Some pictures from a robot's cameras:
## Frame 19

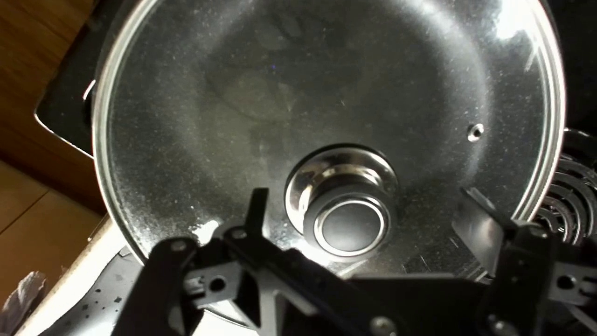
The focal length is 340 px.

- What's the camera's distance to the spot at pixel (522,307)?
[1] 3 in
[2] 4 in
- [1] 3 in
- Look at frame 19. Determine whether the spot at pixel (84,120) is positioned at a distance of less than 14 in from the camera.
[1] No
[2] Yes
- [2] Yes
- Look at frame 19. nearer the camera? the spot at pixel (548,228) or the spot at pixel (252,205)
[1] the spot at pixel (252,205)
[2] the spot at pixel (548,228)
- [1] the spot at pixel (252,205)
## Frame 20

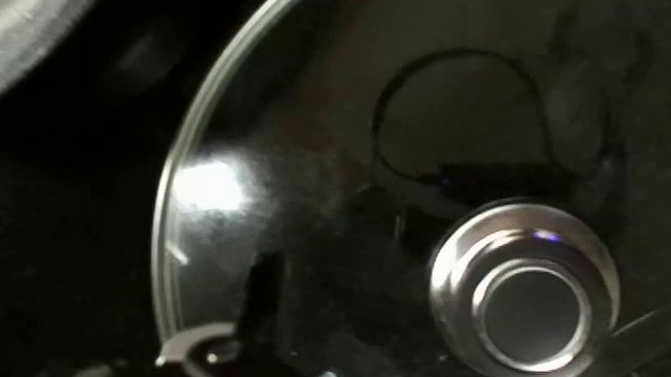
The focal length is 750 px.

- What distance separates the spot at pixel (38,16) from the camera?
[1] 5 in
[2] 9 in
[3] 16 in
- [2] 9 in
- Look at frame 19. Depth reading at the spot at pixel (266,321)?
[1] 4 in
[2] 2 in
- [1] 4 in
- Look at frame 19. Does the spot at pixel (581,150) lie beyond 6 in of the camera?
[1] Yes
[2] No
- [1] Yes
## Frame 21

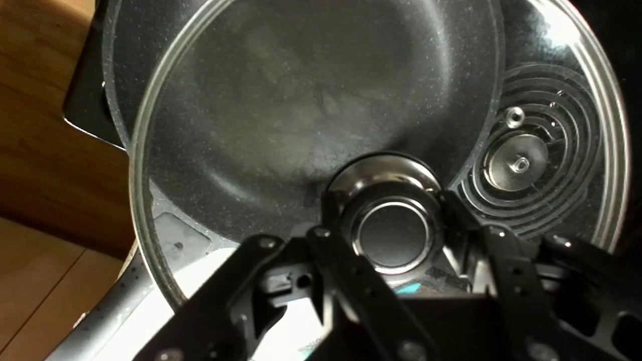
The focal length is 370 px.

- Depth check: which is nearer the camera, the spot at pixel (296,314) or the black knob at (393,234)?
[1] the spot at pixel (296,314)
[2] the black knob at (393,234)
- [2] the black knob at (393,234)
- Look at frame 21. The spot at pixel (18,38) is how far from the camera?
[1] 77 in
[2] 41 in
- [2] 41 in
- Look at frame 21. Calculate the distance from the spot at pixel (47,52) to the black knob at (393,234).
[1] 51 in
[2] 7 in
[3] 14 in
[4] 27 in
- [1] 51 in
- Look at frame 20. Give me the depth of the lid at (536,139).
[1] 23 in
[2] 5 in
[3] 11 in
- [3] 11 in
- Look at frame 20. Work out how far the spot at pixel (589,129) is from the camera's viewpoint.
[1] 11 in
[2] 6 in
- [1] 11 in
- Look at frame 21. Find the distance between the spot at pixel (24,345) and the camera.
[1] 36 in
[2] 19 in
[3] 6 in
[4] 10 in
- [1] 36 in
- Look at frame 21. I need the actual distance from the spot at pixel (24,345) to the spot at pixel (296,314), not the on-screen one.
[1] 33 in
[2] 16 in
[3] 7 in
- [1] 33 in
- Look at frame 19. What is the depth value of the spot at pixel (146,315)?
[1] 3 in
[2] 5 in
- [1] 3 in
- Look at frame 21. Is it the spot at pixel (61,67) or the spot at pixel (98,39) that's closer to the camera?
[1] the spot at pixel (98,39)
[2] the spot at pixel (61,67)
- [1] the spot at pixel (98,39)
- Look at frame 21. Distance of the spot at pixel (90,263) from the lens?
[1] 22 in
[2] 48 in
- [2] 48 in
